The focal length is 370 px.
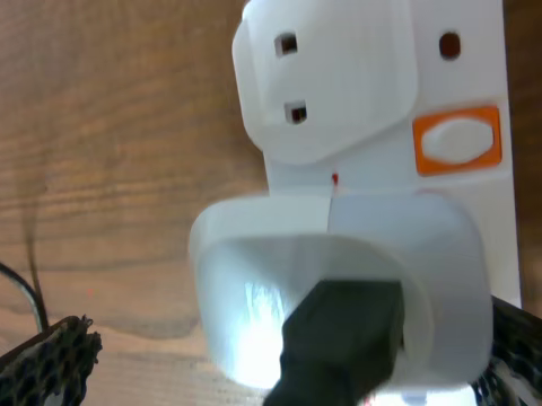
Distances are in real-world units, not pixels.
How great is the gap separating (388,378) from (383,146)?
0.06 metres

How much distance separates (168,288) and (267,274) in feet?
0.33

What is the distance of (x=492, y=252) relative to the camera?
9.9 centimetres

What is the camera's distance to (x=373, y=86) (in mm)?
93

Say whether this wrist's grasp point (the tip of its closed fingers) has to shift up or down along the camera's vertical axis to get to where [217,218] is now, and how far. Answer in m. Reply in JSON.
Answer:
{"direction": "up", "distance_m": 0.031}

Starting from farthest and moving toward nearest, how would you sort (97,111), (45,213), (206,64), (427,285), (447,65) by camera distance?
(45,213) → (97,111) → (206,64) → (447,65) → (427,285)

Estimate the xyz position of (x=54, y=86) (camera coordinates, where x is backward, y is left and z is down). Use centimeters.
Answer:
(-16.5, 10.0, -5.4)

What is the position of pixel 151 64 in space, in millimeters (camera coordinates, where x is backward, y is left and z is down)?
(-146, 48, -56)

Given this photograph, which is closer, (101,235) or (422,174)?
(422,174)

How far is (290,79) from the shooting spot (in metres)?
0.10

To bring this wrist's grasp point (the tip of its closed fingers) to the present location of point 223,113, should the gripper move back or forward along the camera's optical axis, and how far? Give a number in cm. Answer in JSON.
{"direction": "forward", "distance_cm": 4.5}

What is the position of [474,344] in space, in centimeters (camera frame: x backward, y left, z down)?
(-7.1, -3.9, 2.7)

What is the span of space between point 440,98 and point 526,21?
0.128 feet

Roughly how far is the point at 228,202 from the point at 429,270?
4.6 centimetres

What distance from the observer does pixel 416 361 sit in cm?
7.2

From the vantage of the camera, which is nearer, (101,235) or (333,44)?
(333,44)

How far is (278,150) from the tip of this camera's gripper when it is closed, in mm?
51

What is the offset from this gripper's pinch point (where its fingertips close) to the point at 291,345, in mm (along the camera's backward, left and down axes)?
(45, -6, -15)

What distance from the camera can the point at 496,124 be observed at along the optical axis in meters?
0.09

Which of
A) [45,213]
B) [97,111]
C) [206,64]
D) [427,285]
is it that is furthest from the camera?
[45,213]

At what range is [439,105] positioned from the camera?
0.09 m

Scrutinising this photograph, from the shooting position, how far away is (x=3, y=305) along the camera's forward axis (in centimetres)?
21.2

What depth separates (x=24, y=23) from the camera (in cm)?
16.4

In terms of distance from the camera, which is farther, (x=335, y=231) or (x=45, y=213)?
(x=45, y=213)

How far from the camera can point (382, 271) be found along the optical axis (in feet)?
0.23

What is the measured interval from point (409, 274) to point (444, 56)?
56mm
